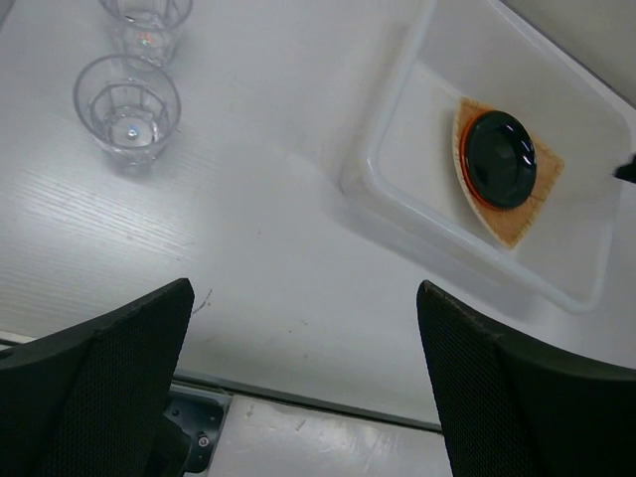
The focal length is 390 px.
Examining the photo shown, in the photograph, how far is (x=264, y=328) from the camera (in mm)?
451

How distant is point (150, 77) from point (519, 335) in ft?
1.465

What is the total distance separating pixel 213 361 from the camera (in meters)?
0.425

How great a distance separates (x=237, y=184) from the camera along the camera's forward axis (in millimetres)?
450

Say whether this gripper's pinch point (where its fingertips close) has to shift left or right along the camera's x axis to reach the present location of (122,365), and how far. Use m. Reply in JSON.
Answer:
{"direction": "left", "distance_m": 0.042}

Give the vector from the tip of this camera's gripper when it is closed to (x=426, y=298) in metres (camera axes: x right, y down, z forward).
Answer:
(0.043, 0.003, -0.016)

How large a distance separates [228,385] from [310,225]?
20.7 centimetres

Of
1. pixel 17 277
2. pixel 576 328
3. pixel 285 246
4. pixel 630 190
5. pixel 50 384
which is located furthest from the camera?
pixel 630 190

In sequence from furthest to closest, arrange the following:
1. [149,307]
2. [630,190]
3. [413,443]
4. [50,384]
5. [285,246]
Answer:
[630,190]
[413,443]
[285,246]
[149,307]
[50,384]

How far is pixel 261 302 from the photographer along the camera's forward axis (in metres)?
0.452

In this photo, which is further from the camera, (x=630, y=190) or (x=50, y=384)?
(x=630, y=190)

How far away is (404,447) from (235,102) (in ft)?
1.596

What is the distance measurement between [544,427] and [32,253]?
0.430m

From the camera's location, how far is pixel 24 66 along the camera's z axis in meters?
0.373

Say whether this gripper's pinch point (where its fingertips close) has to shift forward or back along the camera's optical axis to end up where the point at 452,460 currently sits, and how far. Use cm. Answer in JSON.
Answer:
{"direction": "back", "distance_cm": 4.1}

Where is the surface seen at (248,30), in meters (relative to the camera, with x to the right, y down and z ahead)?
(-0.084, -0.256, 0.469)

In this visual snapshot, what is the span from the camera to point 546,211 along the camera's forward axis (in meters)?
0.617

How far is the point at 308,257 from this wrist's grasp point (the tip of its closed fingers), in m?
0.330

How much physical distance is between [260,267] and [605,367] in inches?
15.80

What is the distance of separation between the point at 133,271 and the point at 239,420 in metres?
0.197

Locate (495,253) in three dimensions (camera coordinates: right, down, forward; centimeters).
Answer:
(19.8, 1.3, 43.4)

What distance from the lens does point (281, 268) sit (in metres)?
0.465

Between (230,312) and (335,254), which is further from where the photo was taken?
(335,254)

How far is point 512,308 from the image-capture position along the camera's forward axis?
0.618 meters

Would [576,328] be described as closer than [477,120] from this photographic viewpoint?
No

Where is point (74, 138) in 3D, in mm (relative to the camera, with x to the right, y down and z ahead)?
(-243, -103, 386)

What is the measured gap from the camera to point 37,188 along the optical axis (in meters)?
0.370
